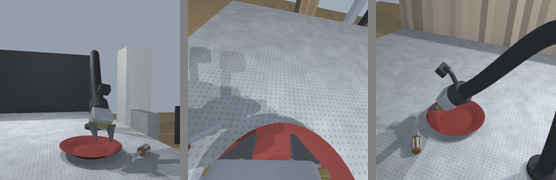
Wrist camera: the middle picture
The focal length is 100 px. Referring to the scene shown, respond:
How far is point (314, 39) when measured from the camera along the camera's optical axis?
0.450 m

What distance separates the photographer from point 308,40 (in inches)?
17.02

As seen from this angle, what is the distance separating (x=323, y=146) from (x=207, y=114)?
0.211m

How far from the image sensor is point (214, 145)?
0.165 metres

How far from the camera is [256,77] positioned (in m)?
0.264

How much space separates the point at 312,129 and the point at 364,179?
0.347 ft

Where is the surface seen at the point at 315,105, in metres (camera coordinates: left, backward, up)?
(-0.087, -0.233, -0.036)

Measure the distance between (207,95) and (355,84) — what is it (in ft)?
1.273

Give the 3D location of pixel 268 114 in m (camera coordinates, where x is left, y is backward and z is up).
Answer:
(0.018, -0.206, -0.049)

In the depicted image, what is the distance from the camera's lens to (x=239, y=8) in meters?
0.553

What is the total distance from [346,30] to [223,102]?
750mm

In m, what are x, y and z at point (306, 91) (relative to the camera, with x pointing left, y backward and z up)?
(-0.076, -0.256, -0.004)

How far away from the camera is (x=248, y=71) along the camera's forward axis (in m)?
0.274

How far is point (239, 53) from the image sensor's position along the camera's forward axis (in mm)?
314

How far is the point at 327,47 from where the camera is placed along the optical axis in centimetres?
42.1

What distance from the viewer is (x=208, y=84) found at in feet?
0.767
